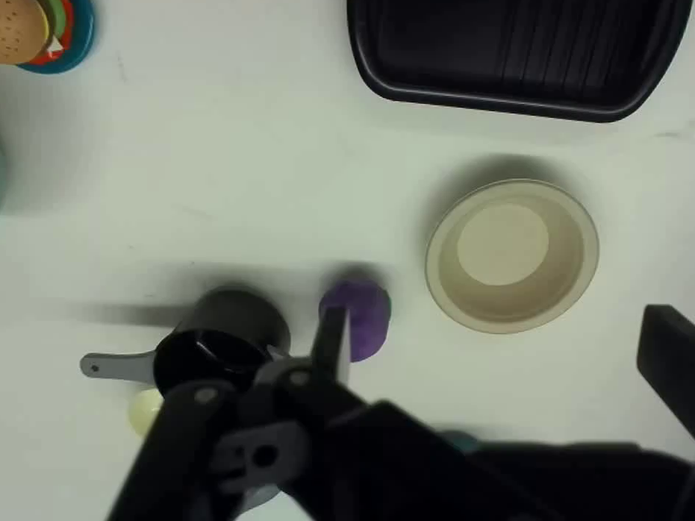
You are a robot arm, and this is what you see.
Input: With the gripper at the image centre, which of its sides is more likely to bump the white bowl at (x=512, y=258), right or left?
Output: Right
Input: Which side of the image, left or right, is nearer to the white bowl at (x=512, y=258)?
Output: Right
